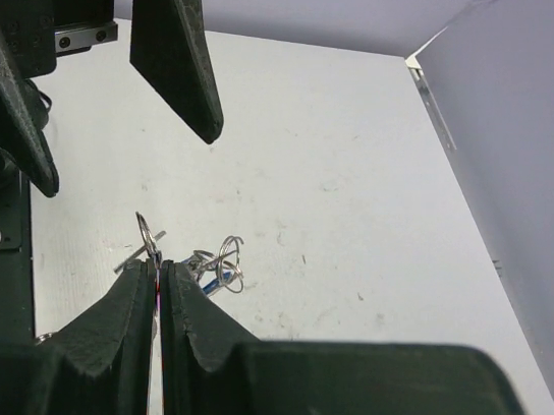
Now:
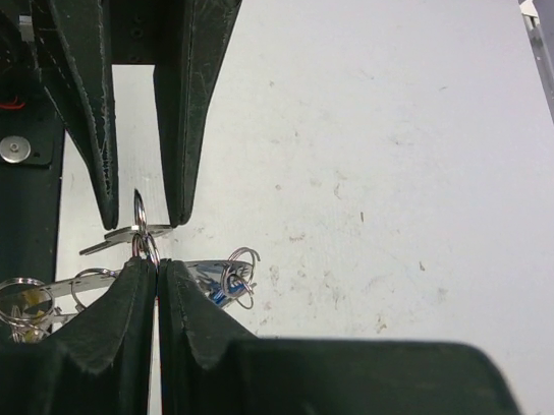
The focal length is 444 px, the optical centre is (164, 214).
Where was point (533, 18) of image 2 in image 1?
[417, 70]
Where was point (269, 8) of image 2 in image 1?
hidden
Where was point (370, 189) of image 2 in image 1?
[307, 234]
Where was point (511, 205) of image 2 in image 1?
[425, 232]
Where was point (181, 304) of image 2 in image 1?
on the gripper
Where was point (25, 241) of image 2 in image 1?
[5, 323]
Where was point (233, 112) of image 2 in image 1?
[181, 179]
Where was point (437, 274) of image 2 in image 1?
[373, 301]
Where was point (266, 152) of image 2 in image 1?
[214, 211]
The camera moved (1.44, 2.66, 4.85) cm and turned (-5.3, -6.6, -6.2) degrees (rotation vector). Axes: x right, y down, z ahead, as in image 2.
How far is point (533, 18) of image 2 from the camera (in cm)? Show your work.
Match in image 1: (417, 70)
Lens distortion: too large to triangulate
Estimated depth ≈ 71.8 cm
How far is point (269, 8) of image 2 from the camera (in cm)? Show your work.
Match in image 1: hidden, so can't triangulate
Estimated depth ≈ 57.9 cm
